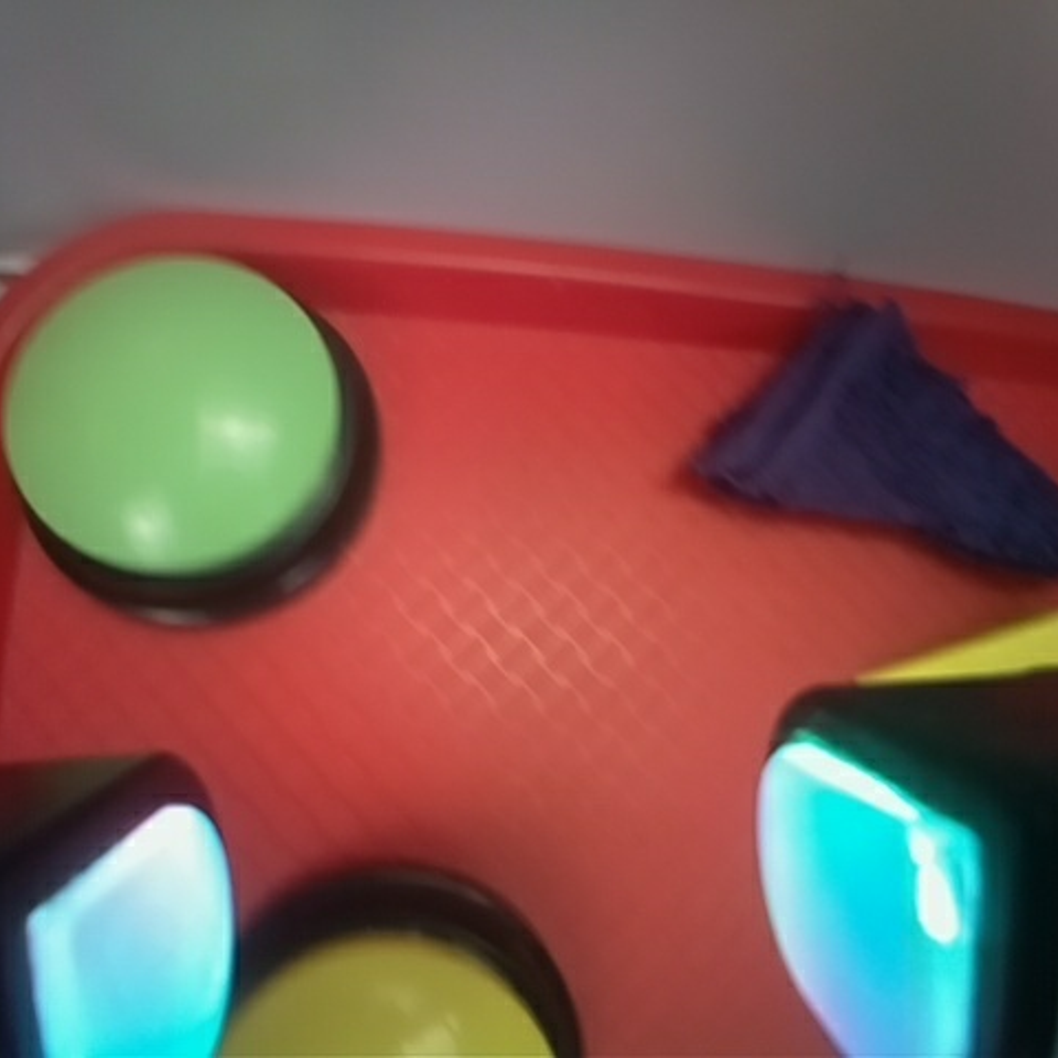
Ignore everything else; how wide is the green button seen at (175, 408)? Answer in a sentence.
Answer: The real width of the green button seen at (175, 408) is roughly 6.8 centimetres.
What's the straight distance from the green button seen at (175, 408) over to the dark purple cloth seen at (860, 430)? Answer in a sentence.
Answer: The segment joining the green button seen at (175, 408) and the dark purple cloth seen at (860, 430) has a length of 16.6 centimetres.
Which has the larger distance to the camera, the dark purple cloth or the green button seen at (175, 408)? Answer in a sentence.
Answer: In this photo, of the dark purple cloth and the green button seen at (175, 408), the more distant one is the dark purple cloth.
